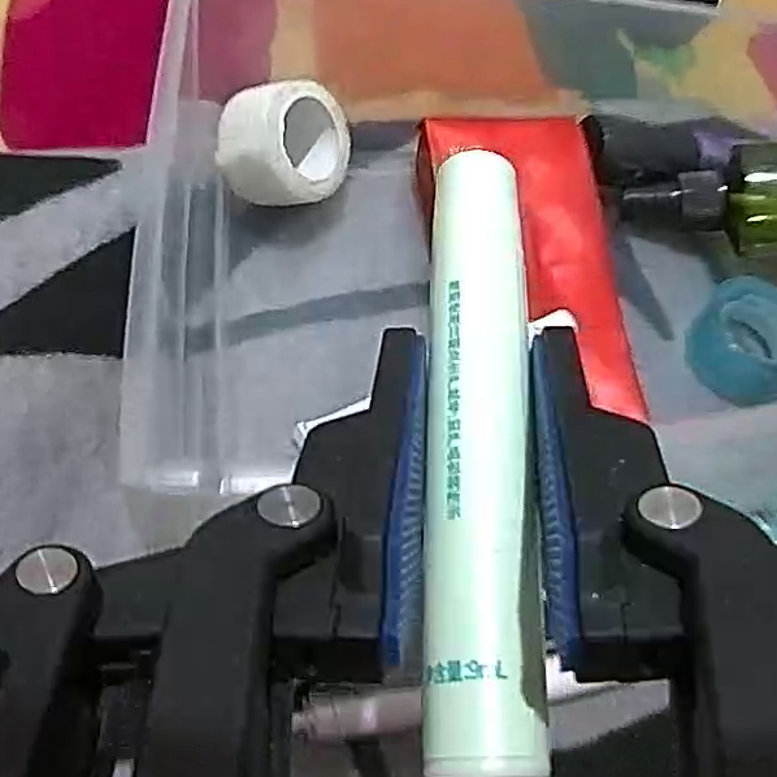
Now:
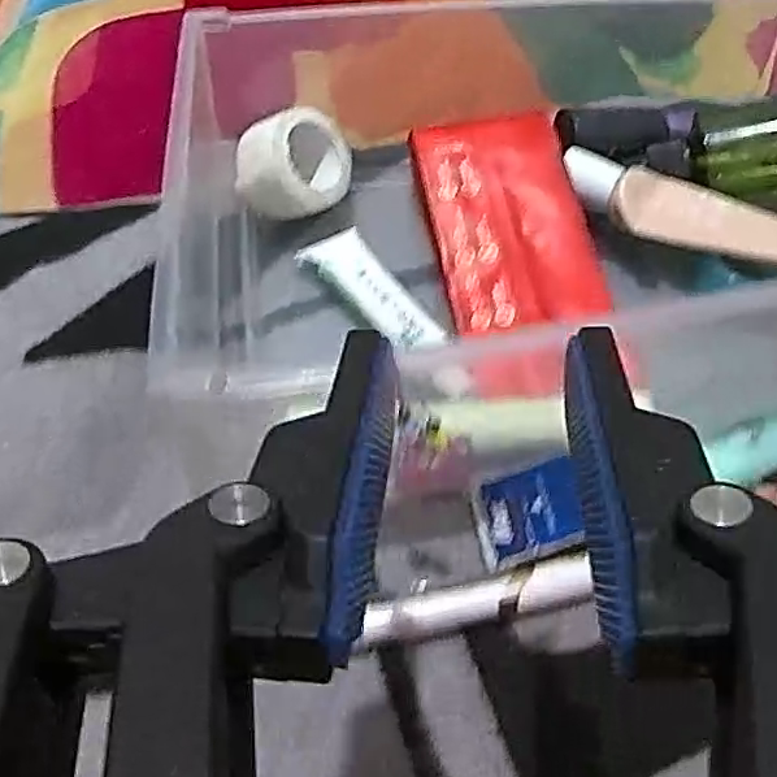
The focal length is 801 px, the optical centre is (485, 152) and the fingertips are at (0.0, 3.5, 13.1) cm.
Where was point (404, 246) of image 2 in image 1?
[397, 252]
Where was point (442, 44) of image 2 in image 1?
[454, 22]
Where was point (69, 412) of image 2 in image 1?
out of view
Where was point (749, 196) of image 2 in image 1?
out of view
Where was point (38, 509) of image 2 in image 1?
out of view
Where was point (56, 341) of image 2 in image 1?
out of view
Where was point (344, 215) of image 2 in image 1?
[335, 207]
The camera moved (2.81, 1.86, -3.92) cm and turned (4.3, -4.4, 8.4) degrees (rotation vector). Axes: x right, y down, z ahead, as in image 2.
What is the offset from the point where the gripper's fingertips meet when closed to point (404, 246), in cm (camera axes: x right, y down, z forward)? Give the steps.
In image 1: (397, 252)
Lens distortion: small
With the camera's turn undone = (397, 252) rotated by (-4.3, 4.4, -8.4) degrees = (478, 320)
Disparity in x = 478 − 404 = 74 px
Pixels from centre = 478 − 485 = -7 px
Depth = (focal length × move right − pixels from centre × move ahead) / disparity = (801 × 2.81 − (-7) × (-3.92)) / 74 = (2250.81 − 27.44) / 74 = 2223.37 / 74 = 30.0 cm
Right of the camera = (x − centre x) × depth / focal length = (404 − 485) × 30.0 / 801 = -3.0 cm
Down from the camera = (y − centre y) × depth / focal length = (246 − 152) × 30.0 / 801 = 3.5 cm
Offset = (right, down, depth) − fingertips = (-3.0, 3.5, 30.0) − (0.0, 3.5, 13.1) = (-3.0, 0.0, 16.9) cm
Between the fingers? no
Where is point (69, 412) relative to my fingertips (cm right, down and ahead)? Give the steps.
In image 1: out of view, so can't triangulate
Depth ≈ 21.0 cm
Right of the camera ≈ -12.6 cm
Down from the camera ≈ 7.9 cm
Offset = (right, down, depth) − fingertips = (-12.6, 7.9, 21.0) − (0.0, 3.5, 13.1) = (-12.6, 4.4, 7.9) cm
Between the fingers? no
